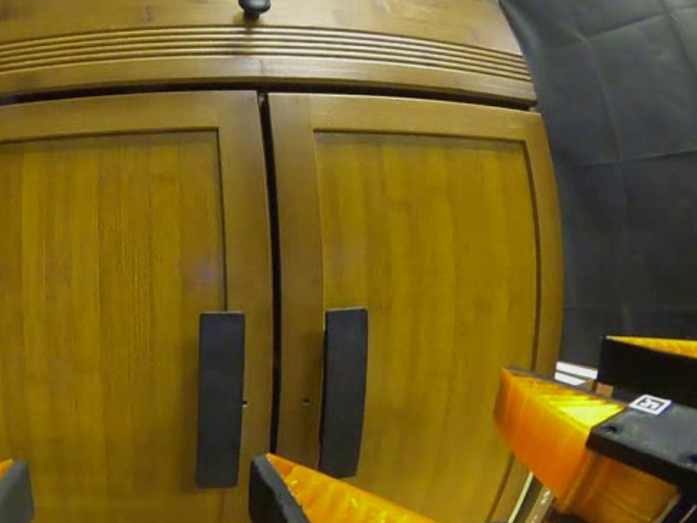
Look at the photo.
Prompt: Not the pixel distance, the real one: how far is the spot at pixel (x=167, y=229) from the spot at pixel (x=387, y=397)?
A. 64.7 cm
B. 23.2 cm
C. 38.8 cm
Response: B. 23.2 cm

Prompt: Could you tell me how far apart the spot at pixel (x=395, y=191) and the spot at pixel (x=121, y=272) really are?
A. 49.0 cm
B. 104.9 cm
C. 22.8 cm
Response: C. 22.8 cm

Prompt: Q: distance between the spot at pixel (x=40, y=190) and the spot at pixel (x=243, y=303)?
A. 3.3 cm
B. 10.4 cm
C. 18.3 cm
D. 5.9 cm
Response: C. 18.3 cm

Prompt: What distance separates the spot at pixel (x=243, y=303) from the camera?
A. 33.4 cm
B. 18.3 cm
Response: A. 33.4 cm

